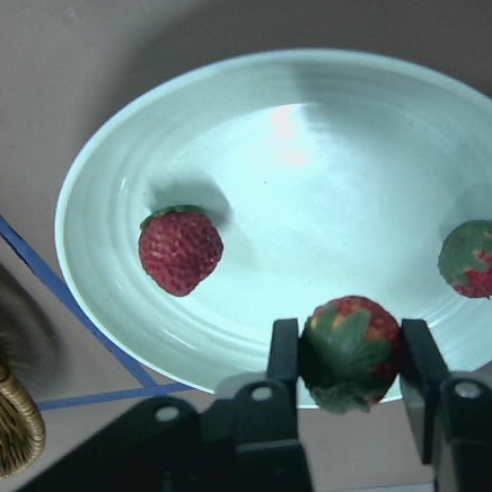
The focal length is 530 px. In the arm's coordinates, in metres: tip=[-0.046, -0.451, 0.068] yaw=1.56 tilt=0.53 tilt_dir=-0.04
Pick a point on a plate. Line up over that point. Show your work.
Plate: at (333, 164)
Going straight down, the gripper lands at: (351, 347)
Error right in the picture ≈ -0.005 m
Error up in the picture ≈ 0.022 m
Picture right, in the arm's axes = (cos(yaw), sin(yaw)) = (cos(1.56), sin(1.56)) = (0.011, 1.000)
Picture up, in the arm's axes = (-sin(yaw), cos(yaw)) = (-1.000, 0.011)
Move = error right * picture right + error up * picture up = -0.005 * (0.011, 1.000) + 0.022 * (-1.000, 0.011) = (-0.022, -0.005) m
Goal = tip + move = (-0.046, -0.451) + (-0.022, -0.005) = (-0.068, -0.456) m
Distance to move = sqrt((-0.022)^2 + (-0.005)^2) = 0.023 m
Lined up to begin with (within 0.02 m)? 0.023 >= 0.02, so no
